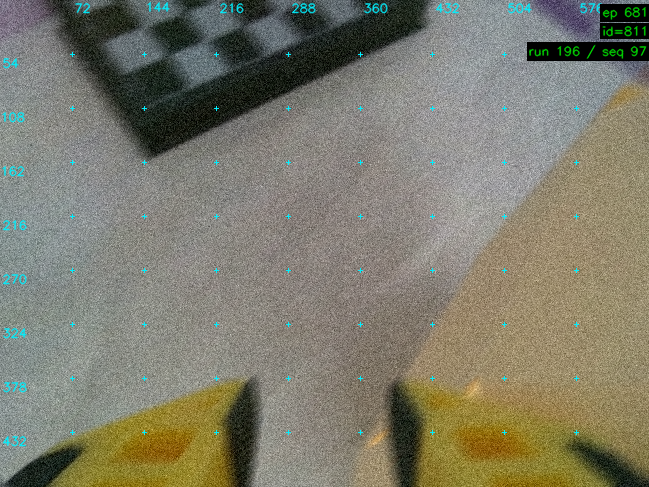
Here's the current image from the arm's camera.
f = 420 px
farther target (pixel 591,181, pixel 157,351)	pixel 157,351
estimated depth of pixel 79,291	31.1 cm
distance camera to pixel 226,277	33.4 cm
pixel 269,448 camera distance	29.1 cm
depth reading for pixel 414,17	46.5 cm
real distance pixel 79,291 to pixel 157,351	7.7 cm
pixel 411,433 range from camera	7.4 cm
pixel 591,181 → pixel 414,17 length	39.9 cm
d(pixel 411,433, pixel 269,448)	25.0 cm
